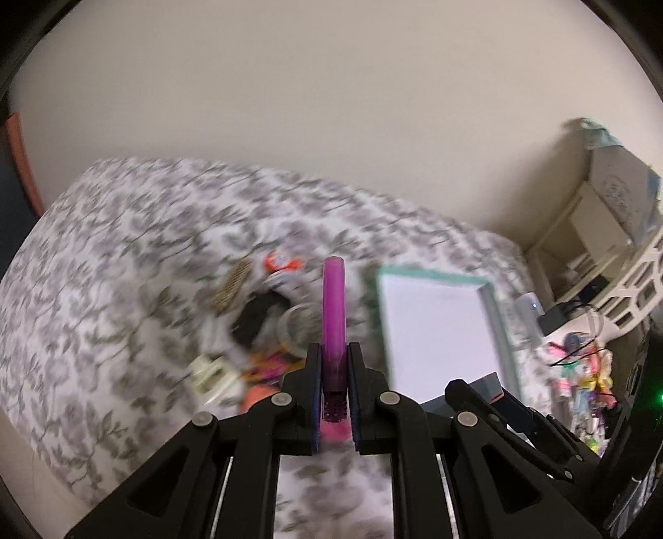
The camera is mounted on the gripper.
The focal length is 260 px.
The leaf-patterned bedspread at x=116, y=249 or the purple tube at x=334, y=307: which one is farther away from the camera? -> the leaf-patterned bedspread
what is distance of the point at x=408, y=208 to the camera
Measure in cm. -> 50.9 cm
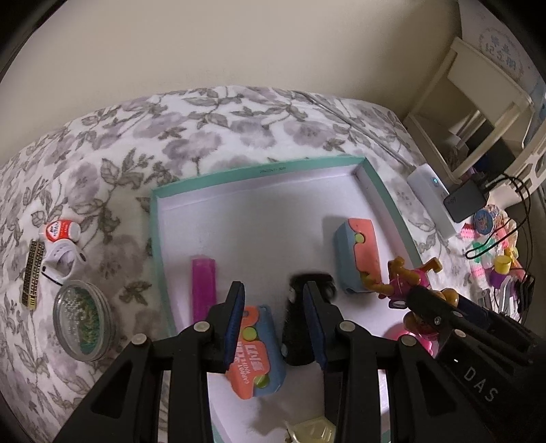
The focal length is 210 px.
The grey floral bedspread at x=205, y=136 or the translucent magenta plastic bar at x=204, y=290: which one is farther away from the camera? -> the grey floral bedspread
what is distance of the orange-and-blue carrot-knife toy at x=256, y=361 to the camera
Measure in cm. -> 12.5 cm
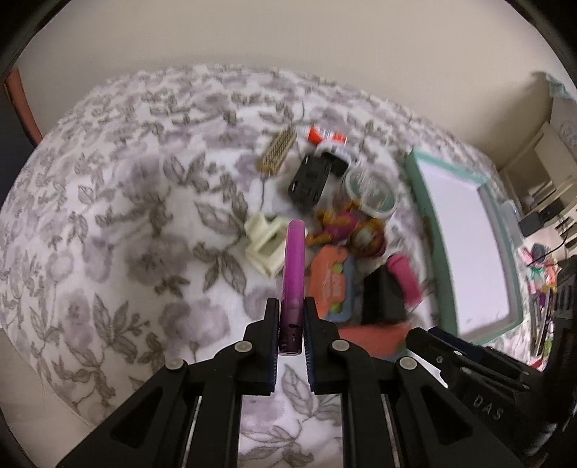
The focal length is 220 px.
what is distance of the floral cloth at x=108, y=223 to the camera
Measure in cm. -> 19.7 cm
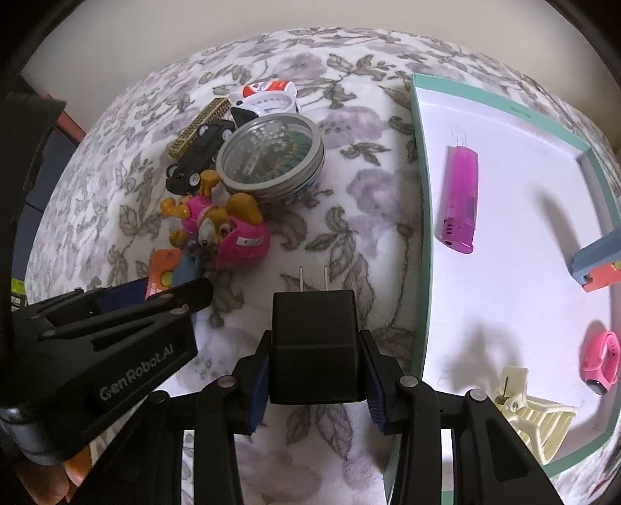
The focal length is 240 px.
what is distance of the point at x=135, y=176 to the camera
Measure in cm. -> 20.0 cm
